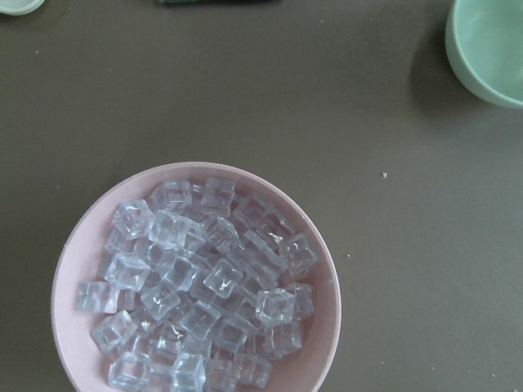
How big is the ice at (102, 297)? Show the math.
Actual span ≈ 2.8 cm
Edges: (78, 294), (117, 299)
Span in pixels = √((117 - 78)² + (299 - 294)²) = 39 px
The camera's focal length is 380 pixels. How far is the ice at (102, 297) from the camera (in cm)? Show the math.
Distance from the camera = focal length · actual span / span in pixels = 380 · 2.8 / 39 = 27.3 cm
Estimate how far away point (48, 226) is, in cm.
36.1
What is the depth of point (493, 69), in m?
0.348
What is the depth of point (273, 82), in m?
0.361
